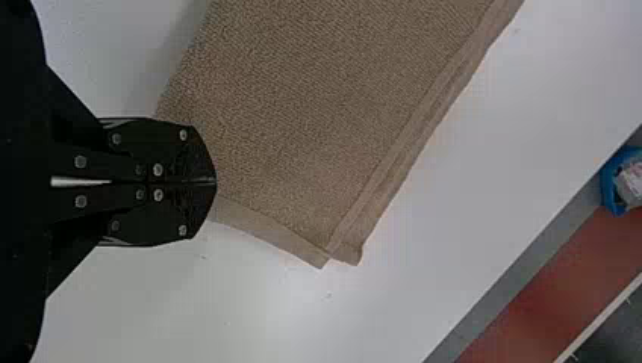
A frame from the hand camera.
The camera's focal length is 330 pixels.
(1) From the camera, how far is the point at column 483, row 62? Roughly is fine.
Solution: around 26 centimeters
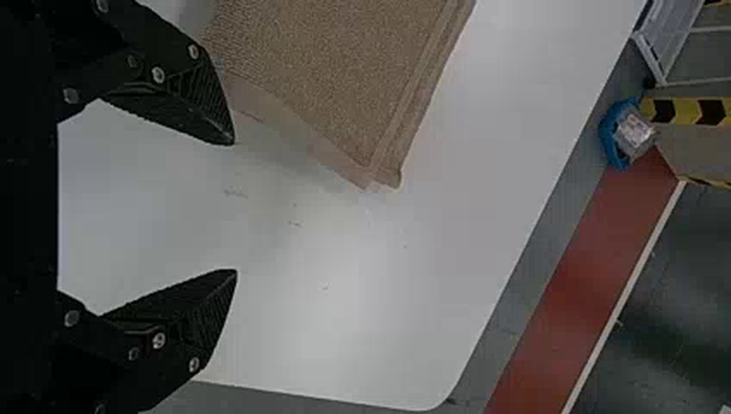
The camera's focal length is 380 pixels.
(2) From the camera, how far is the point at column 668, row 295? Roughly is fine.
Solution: around 279 centimeters
